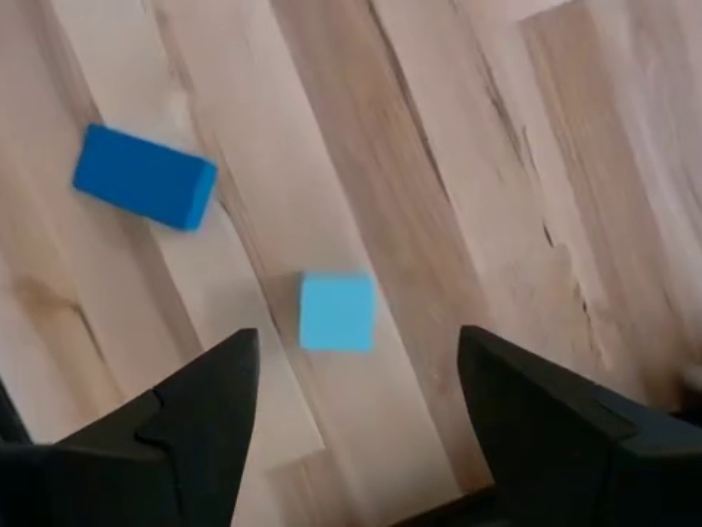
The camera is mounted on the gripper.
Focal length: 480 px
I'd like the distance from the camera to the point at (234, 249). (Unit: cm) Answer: 21.5 cm
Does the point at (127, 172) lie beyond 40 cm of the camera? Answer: nope
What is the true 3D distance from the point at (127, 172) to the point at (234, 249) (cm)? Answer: 5.6 cm
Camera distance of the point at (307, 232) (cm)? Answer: 21.7 cm
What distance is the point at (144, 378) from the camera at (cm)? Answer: 21.8 cm
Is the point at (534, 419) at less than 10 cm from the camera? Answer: yep
